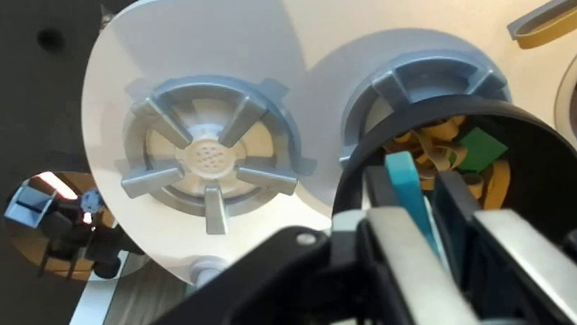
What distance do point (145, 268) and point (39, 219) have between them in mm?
465

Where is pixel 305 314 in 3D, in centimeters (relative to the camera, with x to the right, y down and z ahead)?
(0.4, 3.4, 11.9)

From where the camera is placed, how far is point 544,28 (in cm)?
34.4

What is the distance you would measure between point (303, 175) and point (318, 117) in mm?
58

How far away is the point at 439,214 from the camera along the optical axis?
163 millimetres

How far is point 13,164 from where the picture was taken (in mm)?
1867

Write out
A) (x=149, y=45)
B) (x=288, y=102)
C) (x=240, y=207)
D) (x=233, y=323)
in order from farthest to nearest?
(x=240, y=207) → (x=288, y=102) → (x=149, y=45) → (x=233, y=323)

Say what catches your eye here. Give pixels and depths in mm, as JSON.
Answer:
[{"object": "black bowl", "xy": [545, 180], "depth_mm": 357}, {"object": "green square", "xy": [481, 150], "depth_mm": 366}]

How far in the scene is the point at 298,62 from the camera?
376 millimetres

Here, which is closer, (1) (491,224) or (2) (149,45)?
(1) (491,224)

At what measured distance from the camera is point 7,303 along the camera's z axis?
229.1 centimetres

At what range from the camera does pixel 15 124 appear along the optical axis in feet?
5.792

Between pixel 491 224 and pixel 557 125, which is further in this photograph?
pixel 557 125

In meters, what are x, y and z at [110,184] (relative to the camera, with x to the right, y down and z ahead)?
(-0.148, 0.018, 0.448)

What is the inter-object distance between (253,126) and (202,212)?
0.098 m

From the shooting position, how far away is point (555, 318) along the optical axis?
9.1 centimetres

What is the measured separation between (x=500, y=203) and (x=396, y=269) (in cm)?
32.2

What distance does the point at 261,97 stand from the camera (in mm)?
386
